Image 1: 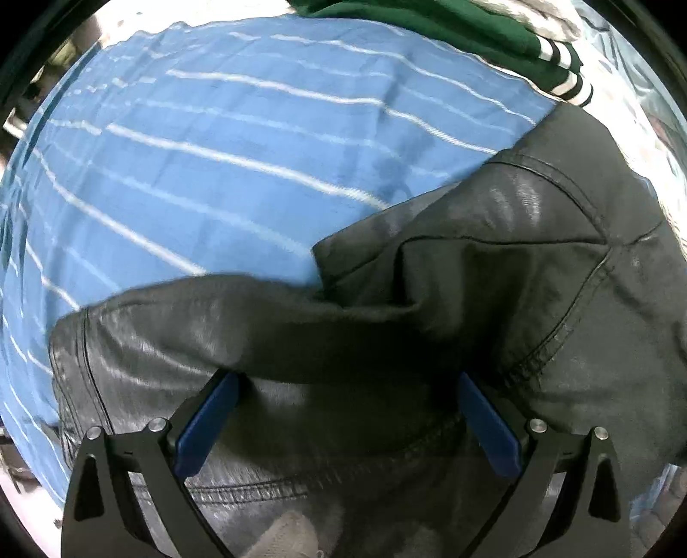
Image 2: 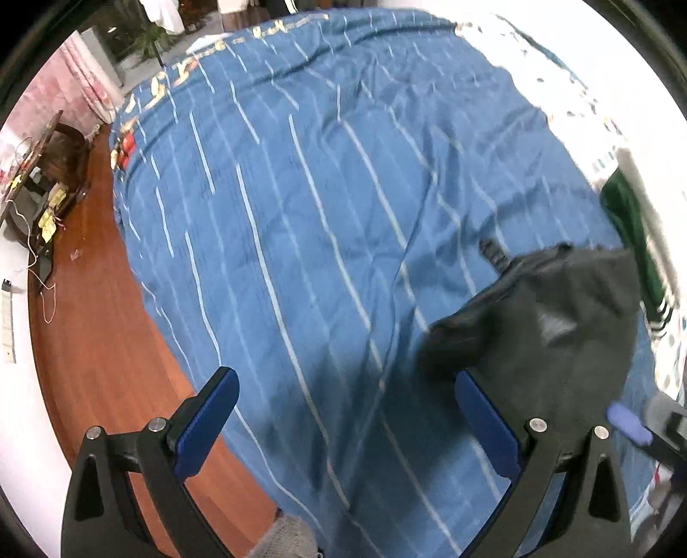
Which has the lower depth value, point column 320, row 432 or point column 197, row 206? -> point column 320, row 432
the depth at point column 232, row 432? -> 18.6 centimeters
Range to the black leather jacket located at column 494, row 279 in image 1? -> 9.0 centimeters
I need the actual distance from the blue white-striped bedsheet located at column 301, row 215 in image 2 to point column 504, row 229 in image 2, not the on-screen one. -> 20.8 centimeters
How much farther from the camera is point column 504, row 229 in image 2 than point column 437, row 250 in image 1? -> 14.4 centimeters
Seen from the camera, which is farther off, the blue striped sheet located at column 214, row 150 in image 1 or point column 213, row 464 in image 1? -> the blue striped sheet located at column 214, row 150 in image 1
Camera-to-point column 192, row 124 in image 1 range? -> 12.8 centimeters
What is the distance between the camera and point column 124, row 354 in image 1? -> 10.2 centimeters
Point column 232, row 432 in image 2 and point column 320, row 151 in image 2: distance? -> 28.0 centimeters
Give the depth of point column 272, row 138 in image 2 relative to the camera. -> 24.5 centimeters
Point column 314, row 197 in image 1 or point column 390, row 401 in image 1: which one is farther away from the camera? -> point column 314, row 197 in image 1
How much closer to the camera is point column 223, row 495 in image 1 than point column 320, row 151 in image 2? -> 16.2 centimeters
